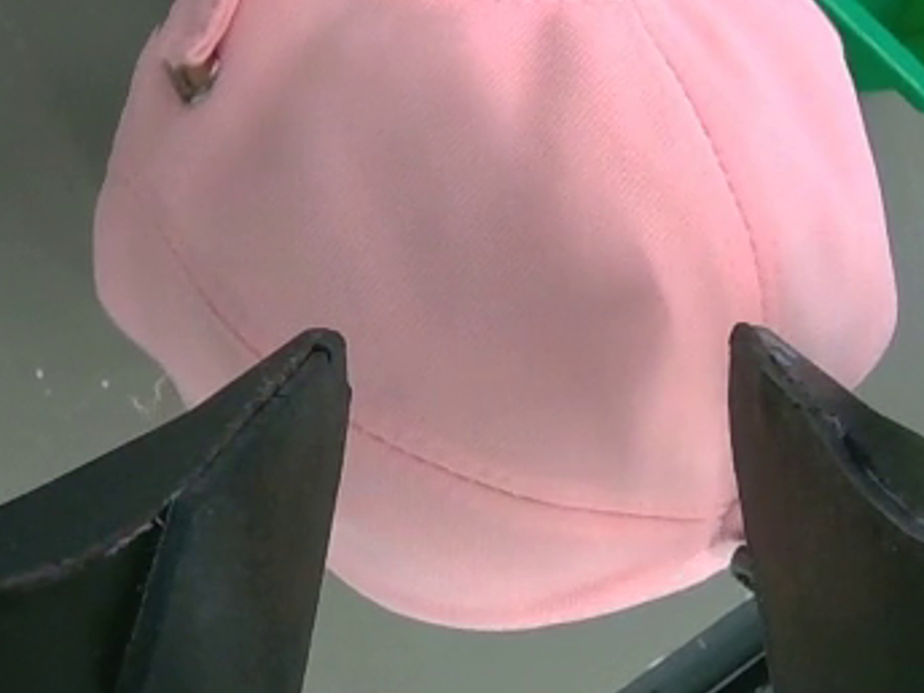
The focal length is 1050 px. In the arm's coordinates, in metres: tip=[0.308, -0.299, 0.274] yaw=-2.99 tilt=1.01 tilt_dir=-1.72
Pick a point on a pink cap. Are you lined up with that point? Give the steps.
Pink cap: pixel (527, 173)
Spot straight below the gripper: (453, 341)
Gap right in the picture: about 0.008 m
Gap up in the picture: about 0.028 m
Picture right, in the arm's axes = (cos(yaw), sin(yaw)) = (cos(-2.99), sin(-2.99)) = (-0.989, -0.151)
Picture up, in the arm's axes = (-sin(yaw), cos(yaw)) = (0.151, -0.989)
Move = gap right * picture right + gap up * picture up = 0.008 * (-0.989, -0.151) + 0.028 * (0.151, -0.989) = (-0.004, -0.029) m
Target = tip + move = (0.308, -0.299) + (-0.004, -0.029) = (0.304, -0.328) m
Distance to move = sqrt((-0.004)^2 + (-0.029)^2) = 0.029 m
Lined up (within 0.02 m)? 0.029 >= 0.02, so no
